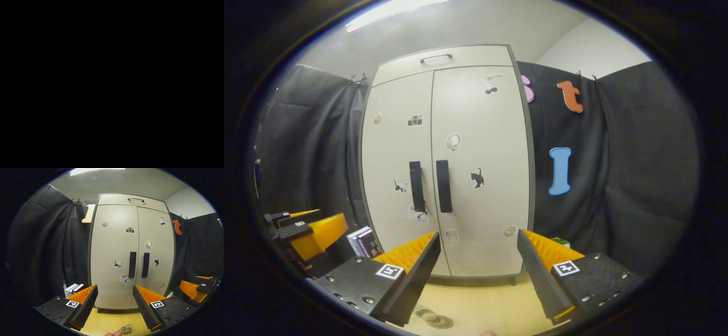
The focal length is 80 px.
The grey cabinet at <116, 245> has a depth from the camera of 37.3 cm.
Point <138, 250> is at a depth of 36.8 cm.
Relative to the camera, point <122, 227> sits at a depth of 37.3 cm.
From the look of it, point <75, 282> is 75.6 cm from the camera.
The segment joining point <89, 261> and the grey cabinet at <116, 245> has a length of 16.9 cm.
